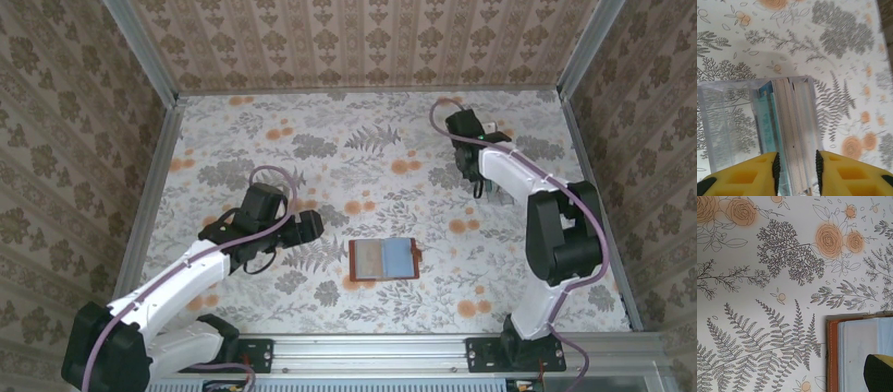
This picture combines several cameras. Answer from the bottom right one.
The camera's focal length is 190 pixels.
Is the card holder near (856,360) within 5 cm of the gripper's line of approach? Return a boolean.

False

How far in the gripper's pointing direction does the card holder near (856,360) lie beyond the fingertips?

Approximately 98 mm.

